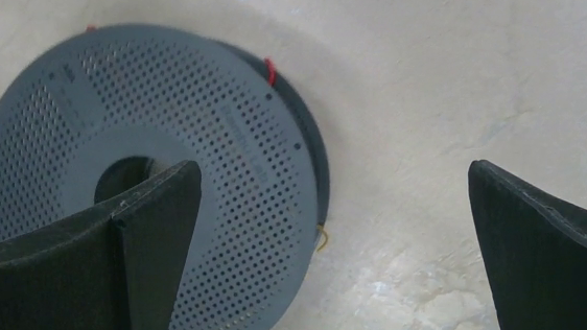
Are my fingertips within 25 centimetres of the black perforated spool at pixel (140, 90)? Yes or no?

Yes

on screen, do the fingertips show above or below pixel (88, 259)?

Above

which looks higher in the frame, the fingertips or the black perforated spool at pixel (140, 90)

The black perforated spool at pixel (140, 90)

